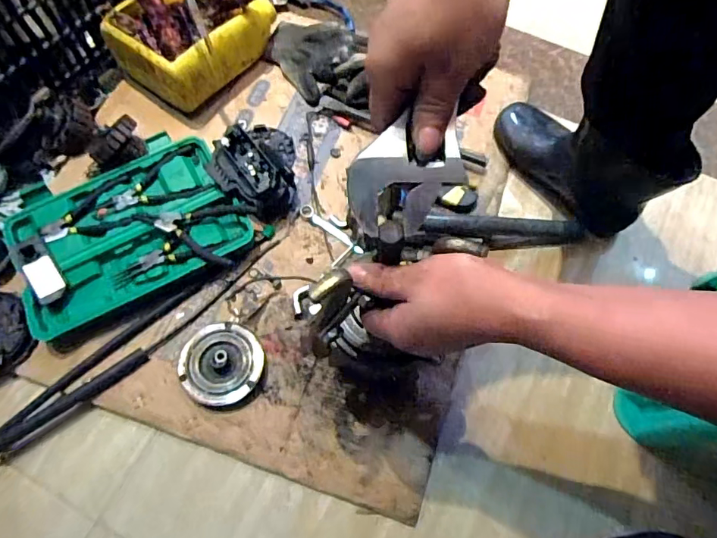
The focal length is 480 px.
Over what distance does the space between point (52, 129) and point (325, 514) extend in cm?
66.8

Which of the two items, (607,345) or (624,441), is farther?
(624,441)

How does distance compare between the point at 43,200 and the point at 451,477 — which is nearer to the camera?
the point at 451,477

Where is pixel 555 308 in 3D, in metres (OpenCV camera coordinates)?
(0.118, 0.023, 0.288)

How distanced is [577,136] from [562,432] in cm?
37.0

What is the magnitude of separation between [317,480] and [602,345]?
400 millimetres

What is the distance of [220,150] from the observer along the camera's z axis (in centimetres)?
66.6

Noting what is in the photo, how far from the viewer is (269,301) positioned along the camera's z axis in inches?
25.65

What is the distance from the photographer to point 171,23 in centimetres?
71.6

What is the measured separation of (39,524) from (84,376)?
175 millimetres

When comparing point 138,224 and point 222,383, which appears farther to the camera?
point 138,224

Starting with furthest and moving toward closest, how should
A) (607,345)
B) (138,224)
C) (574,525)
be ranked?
(138,224)
(574,525)
(607,345)

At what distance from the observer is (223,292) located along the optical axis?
0.654m

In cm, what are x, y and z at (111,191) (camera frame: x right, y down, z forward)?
(-35.7, -11.2, 69.5)

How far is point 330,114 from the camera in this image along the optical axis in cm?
75.8

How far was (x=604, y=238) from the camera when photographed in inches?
26.94

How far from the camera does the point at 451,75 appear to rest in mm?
273

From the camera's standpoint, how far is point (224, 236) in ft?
2.153

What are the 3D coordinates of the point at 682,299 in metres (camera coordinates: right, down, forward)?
(0.195, 0.018, 0.289)

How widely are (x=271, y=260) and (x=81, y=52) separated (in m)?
0.499

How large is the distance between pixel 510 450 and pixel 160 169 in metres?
0.611

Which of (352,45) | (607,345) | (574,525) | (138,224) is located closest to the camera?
(607,345)

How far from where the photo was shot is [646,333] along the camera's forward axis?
276 millimetres
